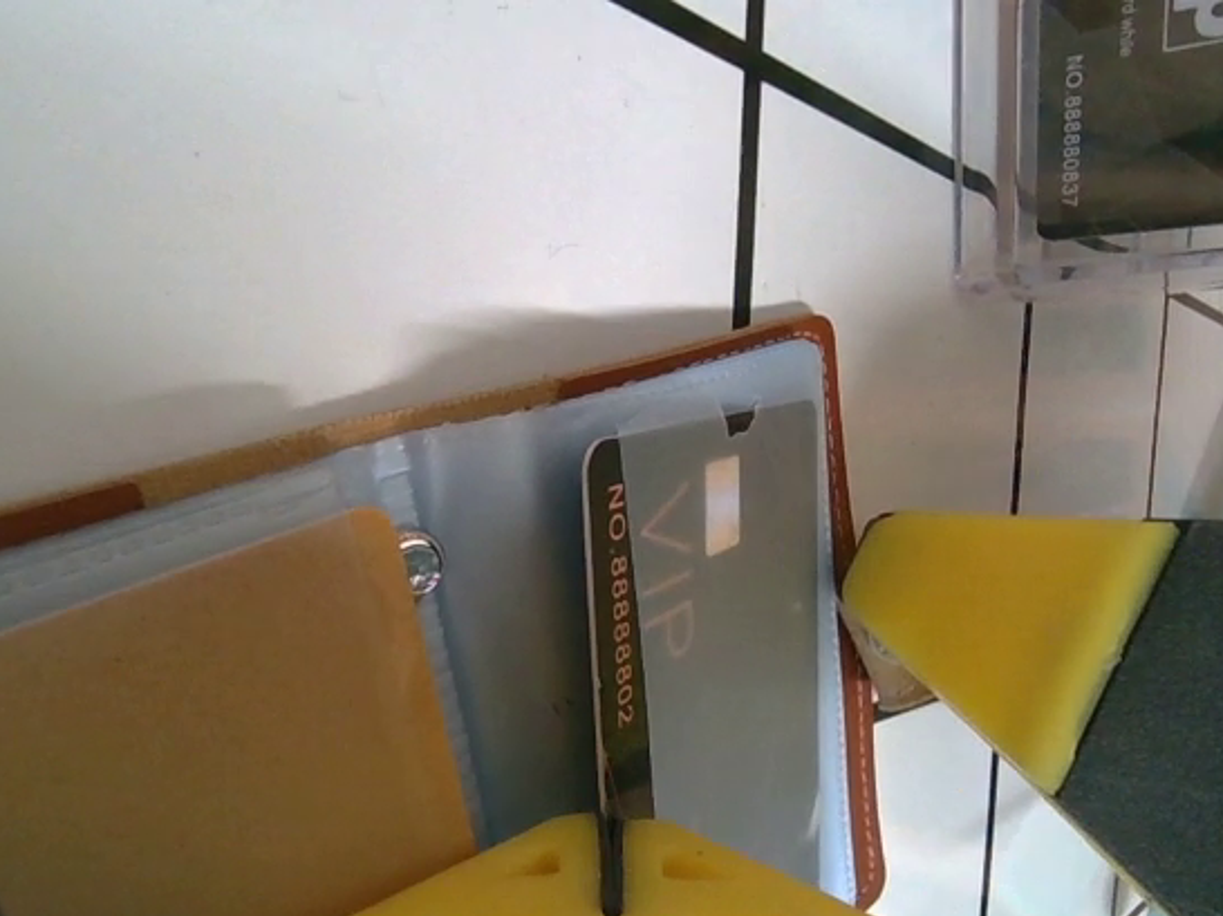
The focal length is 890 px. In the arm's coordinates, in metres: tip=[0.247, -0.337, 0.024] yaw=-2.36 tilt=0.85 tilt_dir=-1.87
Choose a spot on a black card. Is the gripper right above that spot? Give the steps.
Black card: at (1143, 113)
Going straight down, the gripper lands at: (559, 840)
Offset right in the image ≈ 0.125 m
Offset up in the image ≈ 0.105 m
Image right, in the arm's axes = (cos(yaw), sin(yaw)) = (cos(-2.36), sin(-2.36)) = (-0.710, -0.704)
Image up, in the arm's axes = (-sin(yaw), cos(yaw)) = (0.704, -0.710)
Move = offset right × image right + offset up × image up = 0.125 × (-0.710, -0.704) + 0.105 × (0.704, -0.710) = (-0.015, -0.163) m
Target = tip + move = (0.247, -0.337) + (-0.015, -0.163) = (0.232, -0.500) m
Distance to move = √((-0.015)² + (-0.163)²) = 0.164 m
Lined up (within 0.02 m)? 0.164 ≥ 0.02, so no
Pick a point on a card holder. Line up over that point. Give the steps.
Card holder: at (180, 740)
Going straight down, the gripper lands at: (559, 840)
Offset right in the image ≈ -0.043 m
Offset up in the image ≈ 0.022 m
Image right, in the arm's axes = (cos(yaw), sin(yaw)) = (cos(-2.36), sin(-2.36)) = (-0.710, -0.704)
Image up, in the arm's axes = (-sin(yaw), cos(yaw)) = (0.704, -0.710)
Move = offset right × image right + offset up × image up = -0.043 × (-0.710, -0.704) + 0.022 × (0.704, -0.710) = (0.046, 0.015) m
Target = tip + move = (0.247, -0.337) + (0.046, 0.015) = (0.293, -0.322) m
Distance to move = √(0.046² + 0.015²) = 0.048 m
Lined up before the move (within 0.02 m)? 0.048 ≥ 0.02, so no
